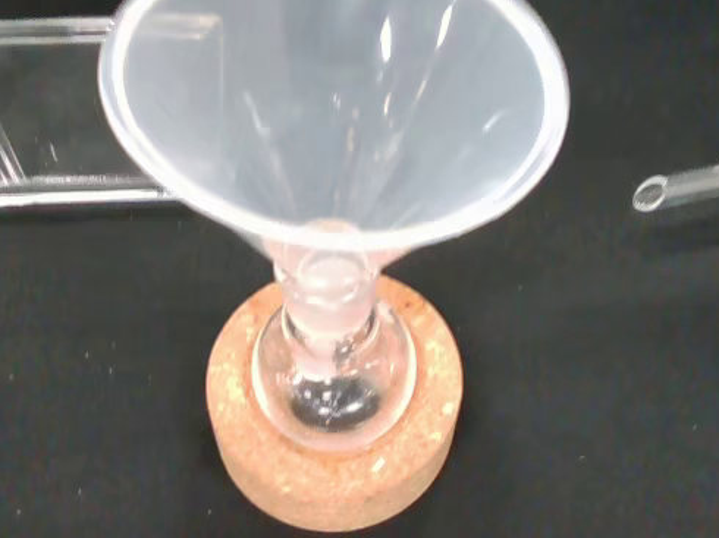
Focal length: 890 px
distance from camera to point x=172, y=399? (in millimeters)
302 mm
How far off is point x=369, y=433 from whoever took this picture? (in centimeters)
26.2 cm
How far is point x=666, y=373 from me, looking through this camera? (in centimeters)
31.0 cm
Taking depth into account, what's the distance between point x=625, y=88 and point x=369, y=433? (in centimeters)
21.1 cm
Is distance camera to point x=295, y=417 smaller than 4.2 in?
no
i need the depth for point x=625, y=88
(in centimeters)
38.8 cm
